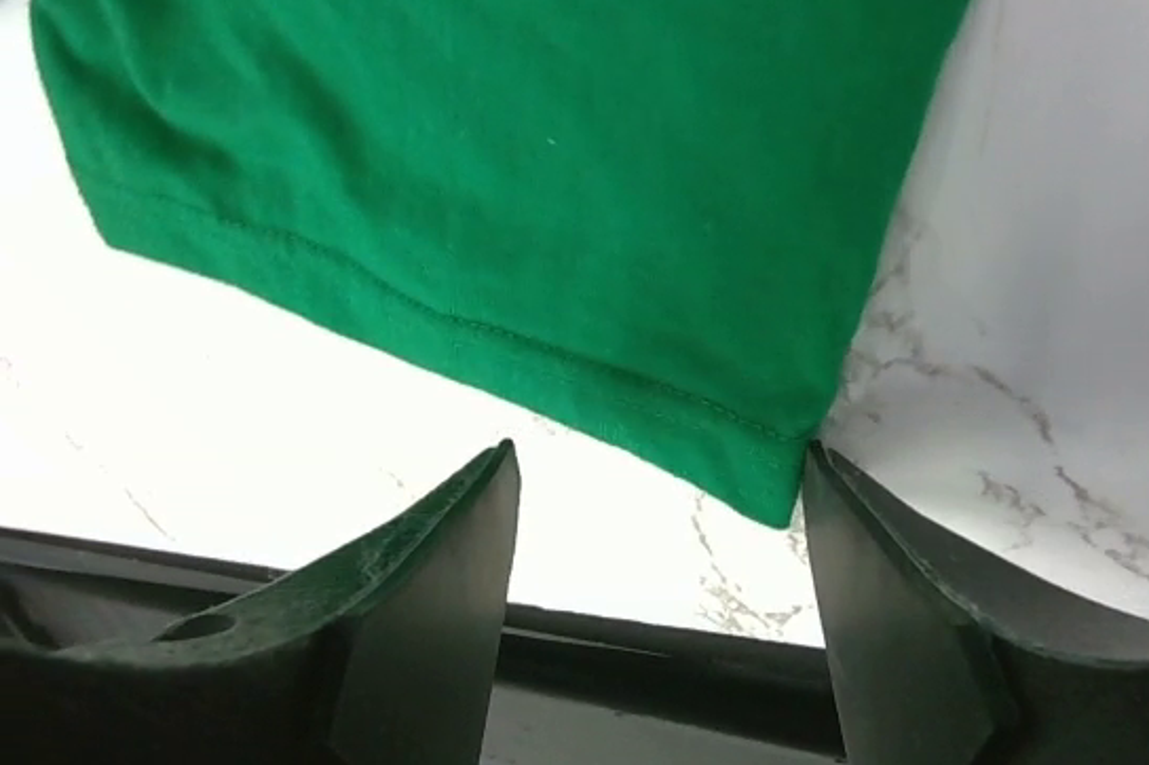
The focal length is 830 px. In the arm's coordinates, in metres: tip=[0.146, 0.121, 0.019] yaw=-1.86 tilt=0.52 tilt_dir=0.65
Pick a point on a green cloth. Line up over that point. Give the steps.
Green cloth: at (550, 115)
Spot straight below the gripper: (682, 431)
Gap right in the image: about -0.023 m
Gap up in the image: about 0.058 m
Image right, in the arm's axes = (cos(yaw), sin(yaw)) = (cos(-1.86), sin(-1.86)) = (-0.285, -0.958)
Image up, in the arm's axes = (-sin(yaw), cos(yaw)) = (0.958, -0.285)
Move = gap right * image right + gap up * image up = -0.023 * (-0.285, -0.958) + 0.058 * (0.958, -0.285) = (0.062, 0.006) m
Goal = tip + move = (0.146, 0.121) + (0.062, 0.006) = (0.208, 0.127) m
Length of the move = sqrt(0.062^2 + 0.006^2) = 0.062 m
Lined up before the move (within 0.02 m)? 0.062 >= 0.02, so no
